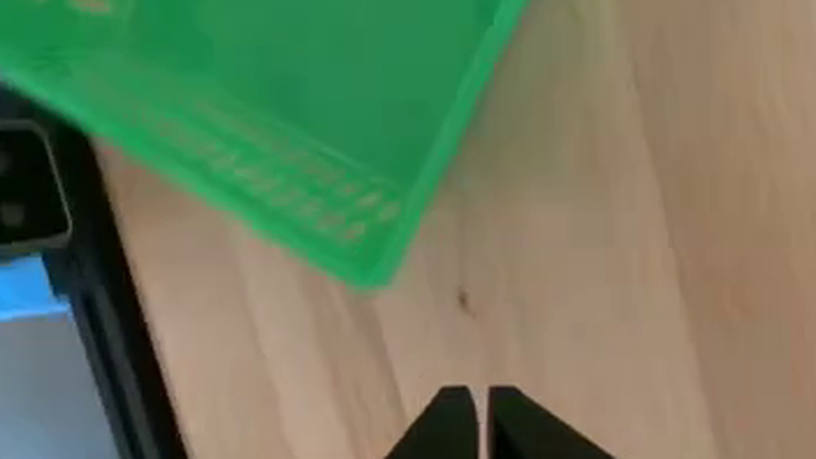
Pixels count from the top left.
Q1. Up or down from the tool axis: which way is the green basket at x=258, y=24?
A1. Up

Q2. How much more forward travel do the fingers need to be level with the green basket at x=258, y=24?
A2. Approximately 16.2 centimeters

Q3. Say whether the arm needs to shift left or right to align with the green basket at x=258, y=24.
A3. Left

